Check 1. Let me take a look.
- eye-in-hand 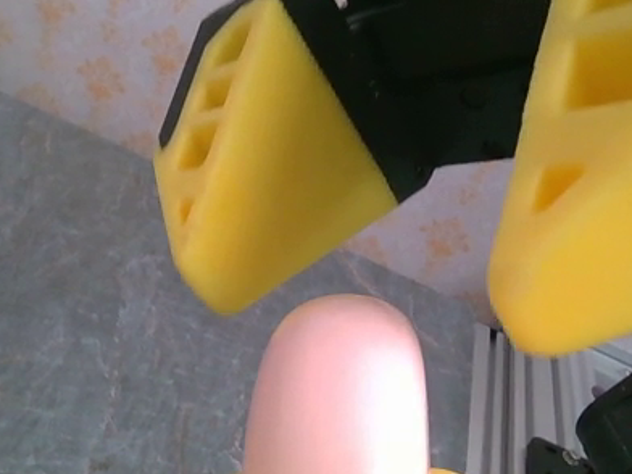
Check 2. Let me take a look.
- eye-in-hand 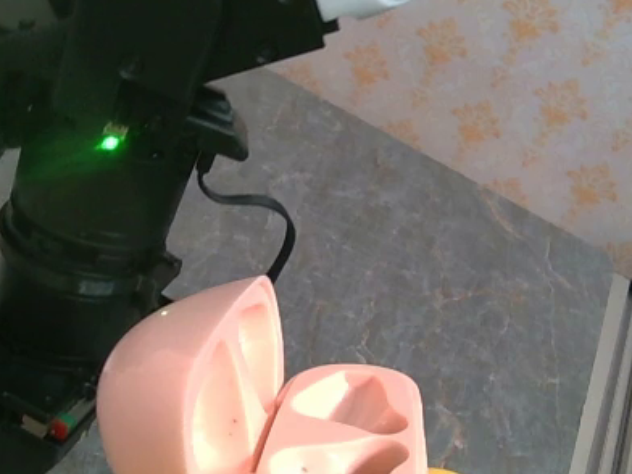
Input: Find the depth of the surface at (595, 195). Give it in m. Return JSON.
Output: {"answer_m": 0.680}
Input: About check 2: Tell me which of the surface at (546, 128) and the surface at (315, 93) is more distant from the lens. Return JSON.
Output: {"answer": "surface at (315, 93)"}
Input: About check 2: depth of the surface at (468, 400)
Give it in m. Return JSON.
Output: {"answer_m": 0.437}
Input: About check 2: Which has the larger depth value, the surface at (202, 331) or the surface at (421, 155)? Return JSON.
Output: {"answer": "surface at (421, 155)"}
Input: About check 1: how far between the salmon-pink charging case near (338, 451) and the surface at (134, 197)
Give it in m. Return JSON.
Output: {"answer_m": 0.586}
